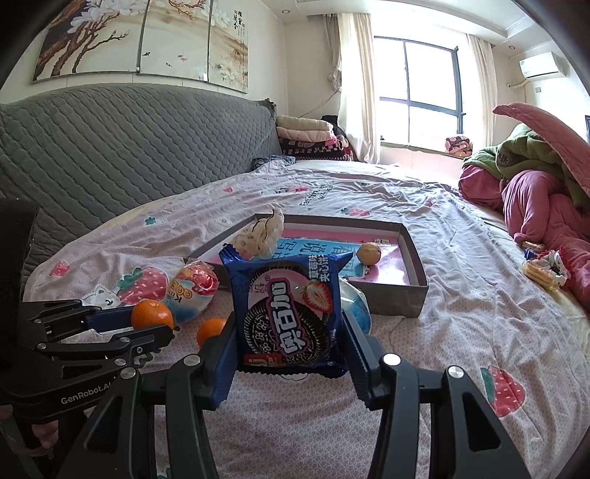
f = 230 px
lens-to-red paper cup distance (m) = not found
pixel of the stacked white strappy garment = not in this picture
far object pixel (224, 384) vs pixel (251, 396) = pixel (251, 396)
